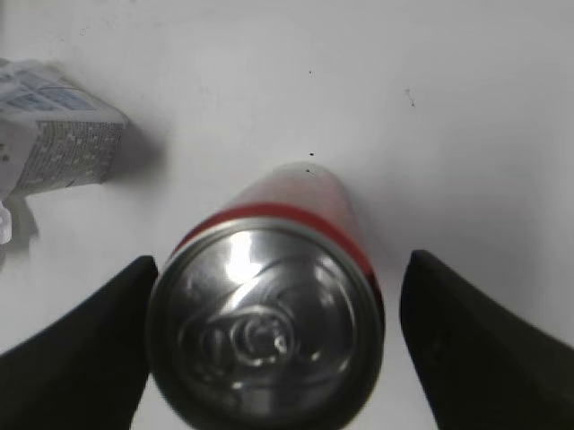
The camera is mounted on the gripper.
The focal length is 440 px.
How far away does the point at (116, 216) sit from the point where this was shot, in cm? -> 25.3
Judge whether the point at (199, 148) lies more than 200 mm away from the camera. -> yep
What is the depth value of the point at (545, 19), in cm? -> 21.6
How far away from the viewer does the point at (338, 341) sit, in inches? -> 3.5
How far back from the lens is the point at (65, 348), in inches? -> 3.0
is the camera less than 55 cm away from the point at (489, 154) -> yep
